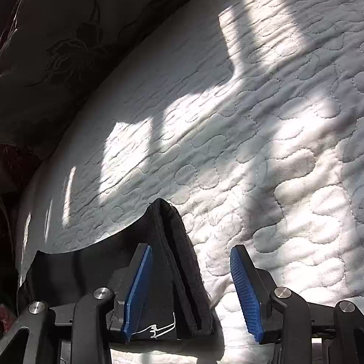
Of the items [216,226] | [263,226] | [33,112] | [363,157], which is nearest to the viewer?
[363,157]

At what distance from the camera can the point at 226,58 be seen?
0.18 m

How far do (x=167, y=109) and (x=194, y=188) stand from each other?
94 mm

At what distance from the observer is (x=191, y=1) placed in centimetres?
27.5

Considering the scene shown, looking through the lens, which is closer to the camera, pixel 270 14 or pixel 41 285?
pixel 270 14

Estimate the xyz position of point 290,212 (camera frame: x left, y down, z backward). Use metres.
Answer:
(-0.061, 0.017, -0.118)

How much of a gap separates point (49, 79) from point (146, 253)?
42.8cm

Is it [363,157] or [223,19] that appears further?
[223,19]

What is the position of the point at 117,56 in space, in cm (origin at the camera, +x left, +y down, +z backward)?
(12.3, -23.8, -36.8)

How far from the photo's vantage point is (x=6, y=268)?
2.007 ft

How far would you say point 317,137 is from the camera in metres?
0.11

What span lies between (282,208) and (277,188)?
1.2 cm

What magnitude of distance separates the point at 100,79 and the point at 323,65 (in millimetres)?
414

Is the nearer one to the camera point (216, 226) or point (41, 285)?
point (216, 226)

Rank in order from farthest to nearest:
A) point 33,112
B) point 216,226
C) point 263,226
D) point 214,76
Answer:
point 33,112 > point 214,76 > point 216,226 > point 263,226

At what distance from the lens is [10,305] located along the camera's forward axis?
22.51 inches

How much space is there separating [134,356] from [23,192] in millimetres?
882

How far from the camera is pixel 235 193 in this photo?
0.14 meters

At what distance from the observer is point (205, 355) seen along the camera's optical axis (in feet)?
0.42

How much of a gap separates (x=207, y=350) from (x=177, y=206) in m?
0.11

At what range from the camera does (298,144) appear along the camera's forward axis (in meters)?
0.12

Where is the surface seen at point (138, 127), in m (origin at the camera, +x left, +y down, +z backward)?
(0.049, -0.061, -0.245)

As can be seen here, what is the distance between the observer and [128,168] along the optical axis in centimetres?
23.8
